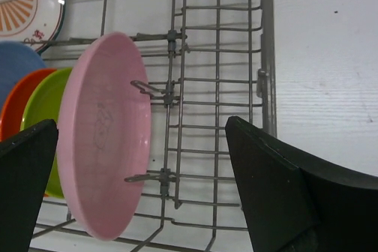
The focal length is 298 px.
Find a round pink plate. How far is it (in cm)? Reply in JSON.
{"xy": [107, 136], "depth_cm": 30.7}
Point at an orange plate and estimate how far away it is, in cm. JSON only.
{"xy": [15, 106], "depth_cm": 28.7}
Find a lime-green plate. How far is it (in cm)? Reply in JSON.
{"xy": [45, 100], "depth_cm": 29.1}
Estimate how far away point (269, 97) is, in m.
0.16
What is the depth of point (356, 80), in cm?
35.5
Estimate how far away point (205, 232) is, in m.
0.37
